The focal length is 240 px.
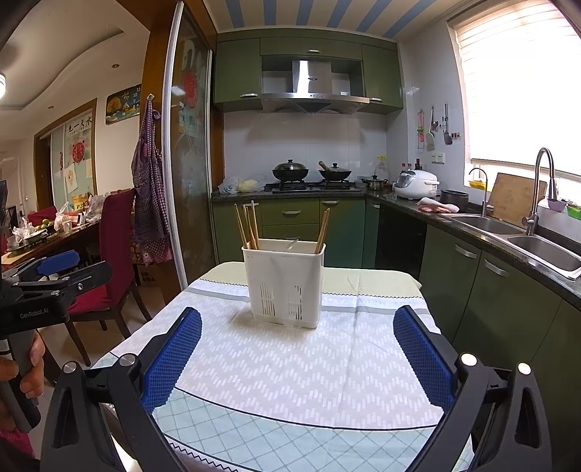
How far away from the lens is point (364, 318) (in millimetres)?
447

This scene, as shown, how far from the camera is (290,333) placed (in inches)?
16.59

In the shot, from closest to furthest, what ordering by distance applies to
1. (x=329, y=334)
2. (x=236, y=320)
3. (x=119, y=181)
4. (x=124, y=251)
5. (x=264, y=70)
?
(x=329, y=334), (x=236, y=320), (x=124, y=251), (x=264, y=70), (x=119, y=181)

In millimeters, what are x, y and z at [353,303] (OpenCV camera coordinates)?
(142, 152, 507)

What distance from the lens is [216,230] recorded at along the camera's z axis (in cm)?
193.0

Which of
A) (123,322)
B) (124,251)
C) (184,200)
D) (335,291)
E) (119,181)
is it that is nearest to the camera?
(335,291)

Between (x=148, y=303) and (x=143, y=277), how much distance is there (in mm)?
375

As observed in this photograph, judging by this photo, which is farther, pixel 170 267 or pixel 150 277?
pixel 150 277

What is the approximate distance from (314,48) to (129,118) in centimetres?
217.0

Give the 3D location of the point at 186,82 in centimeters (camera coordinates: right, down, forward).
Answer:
(-68.3, -101.6, 120.1)

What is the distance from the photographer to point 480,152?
115.2 cm

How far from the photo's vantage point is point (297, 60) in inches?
69.56

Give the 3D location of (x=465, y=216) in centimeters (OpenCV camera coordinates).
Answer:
(94.0, -11.8, 101.3)

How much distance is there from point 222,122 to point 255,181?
2.522ft

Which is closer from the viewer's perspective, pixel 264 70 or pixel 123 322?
pixel 123 322

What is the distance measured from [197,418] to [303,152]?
235.8 cm

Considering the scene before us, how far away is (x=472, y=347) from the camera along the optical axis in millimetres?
659

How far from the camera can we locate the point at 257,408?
0.847 feet

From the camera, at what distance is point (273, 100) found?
178.7 cm

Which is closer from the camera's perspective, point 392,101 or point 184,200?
point 184,200

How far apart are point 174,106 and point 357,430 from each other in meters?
1.55

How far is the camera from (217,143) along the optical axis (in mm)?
2046

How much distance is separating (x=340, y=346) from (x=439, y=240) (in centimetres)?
86.0
